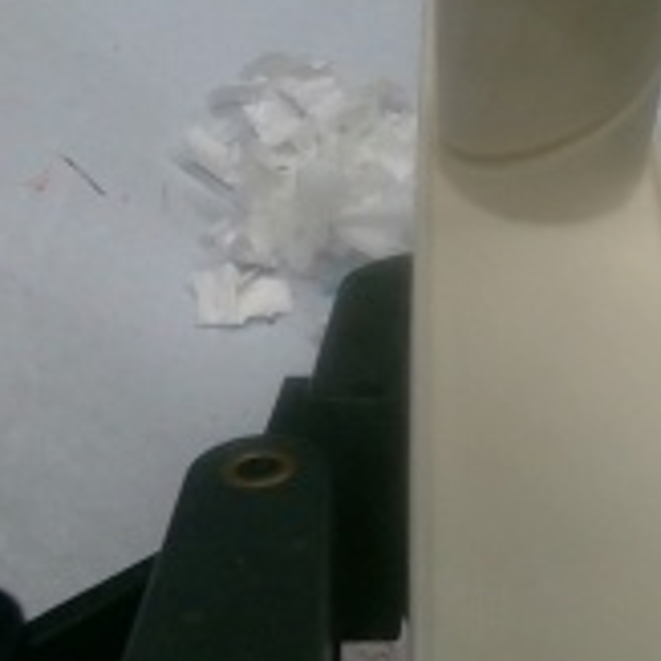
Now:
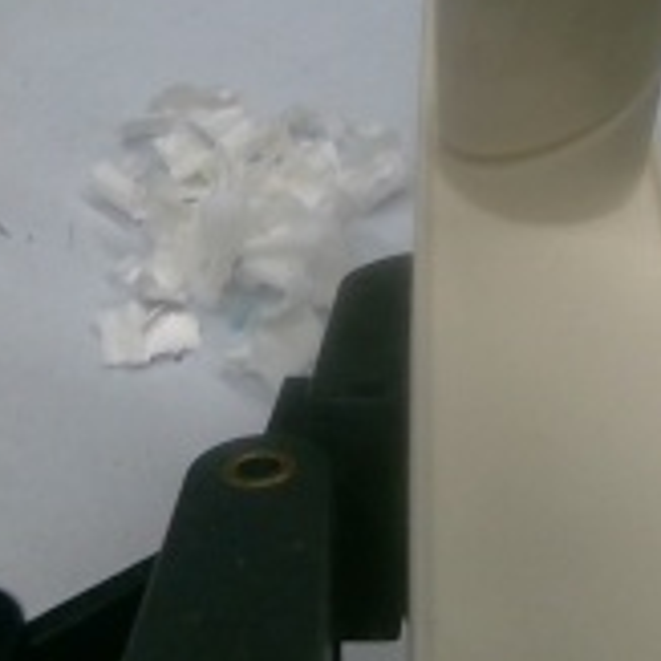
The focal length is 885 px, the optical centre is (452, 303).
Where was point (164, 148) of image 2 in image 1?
[254, 115]
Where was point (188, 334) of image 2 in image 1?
[281, 298]
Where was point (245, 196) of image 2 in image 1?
[337, 166]
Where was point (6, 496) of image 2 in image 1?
[110, 446]
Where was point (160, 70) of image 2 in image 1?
[245, 39]
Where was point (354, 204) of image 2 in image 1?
hidden
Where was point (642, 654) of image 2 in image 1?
moved
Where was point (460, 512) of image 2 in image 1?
moved
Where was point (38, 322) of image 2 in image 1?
[136, 280]
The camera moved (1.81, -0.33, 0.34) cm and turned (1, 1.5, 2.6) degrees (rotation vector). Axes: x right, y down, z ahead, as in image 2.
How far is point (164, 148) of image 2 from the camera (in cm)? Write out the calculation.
In image 1: (254, 115)
Lens distortion: small
With the camera's turn undone = (254, 115) rotated by (-1, -1.5, -2.6) degrees = (222, 140)
Disparity in x = 222 - 164 = 58 px
Pixels from centre = 222 - 452 = -230 px
Depth = (focal length · move right - pixels from centre · move ahead) / disparity = (885 · 1.81 - (-230) · 0.34) / 58 = (1601.85 - (-78.2)) / 58 = 1680.05 / 58 = 29.0 cm
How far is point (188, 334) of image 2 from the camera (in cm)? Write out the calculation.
In image 1: (281, 298)
Lens distortion: small
With the camera's turn undone = (281, 298) rotated by (-1, -1.5, -2.6) degrees = (257, 322)
Disparity in x = 257 - 188 = 69 px
Pixels from centre = 257 - 452 = -195 px
Depth = (focal length · move right - pixels from centre · move ahead) / disparity = (885 · 1.81 - (-195) · 0.34) / 69 = (1601.85 - (-66.3)) / 69 = 1668.15 / 69 = 24.2 cm
